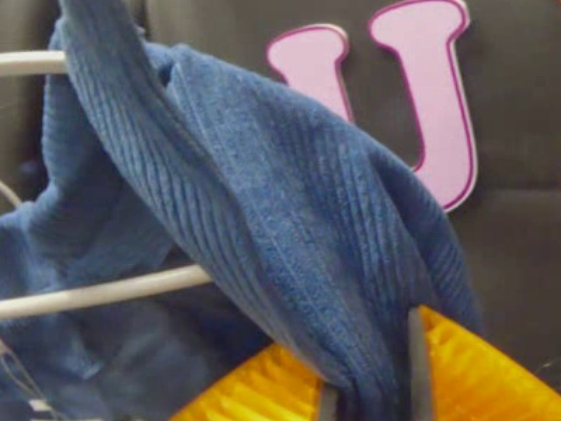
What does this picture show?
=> A gripper with orange fingers is holding a piece of ribbed blue fabric near white rods, with a pink letter shape on a dark surface behind it.
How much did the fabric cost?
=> The photo doesn't show its price, so I can't tell.
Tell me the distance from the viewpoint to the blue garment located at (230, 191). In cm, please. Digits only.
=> 10.8
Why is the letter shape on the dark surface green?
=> It isn't green; it's pink.
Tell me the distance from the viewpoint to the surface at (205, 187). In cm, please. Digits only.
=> 10.4
